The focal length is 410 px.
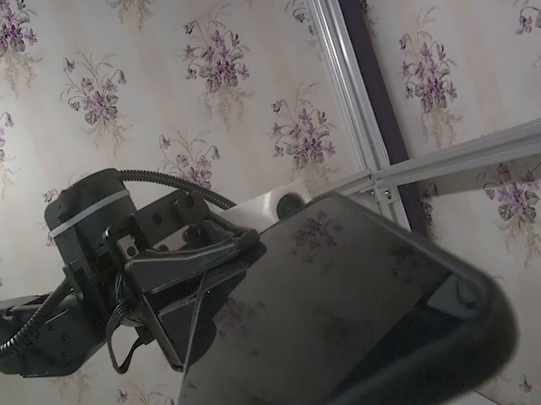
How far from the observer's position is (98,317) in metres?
0.304

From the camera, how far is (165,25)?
0.758m

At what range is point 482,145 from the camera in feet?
1.799

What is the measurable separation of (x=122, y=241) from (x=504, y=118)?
0.560 m

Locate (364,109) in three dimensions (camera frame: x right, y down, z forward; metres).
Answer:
(0.157, -0.151, 0.805)

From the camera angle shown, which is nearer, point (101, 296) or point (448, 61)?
point (101, 296)

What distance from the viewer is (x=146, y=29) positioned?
749 millimetres

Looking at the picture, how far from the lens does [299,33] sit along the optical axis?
0.817 metres

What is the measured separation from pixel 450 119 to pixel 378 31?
0.212 m

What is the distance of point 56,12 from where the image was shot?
707 millimetres

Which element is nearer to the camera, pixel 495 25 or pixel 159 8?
pixel 495 25

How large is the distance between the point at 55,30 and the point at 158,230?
621 mm

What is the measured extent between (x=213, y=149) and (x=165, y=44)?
196 mm

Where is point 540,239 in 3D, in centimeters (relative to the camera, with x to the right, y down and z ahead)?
(34.8, 5.2, 62.0)

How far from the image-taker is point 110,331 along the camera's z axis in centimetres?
29.7

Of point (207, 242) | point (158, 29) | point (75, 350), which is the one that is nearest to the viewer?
point (207, 242)

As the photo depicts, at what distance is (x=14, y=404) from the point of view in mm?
645

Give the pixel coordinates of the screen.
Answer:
(327, 320)
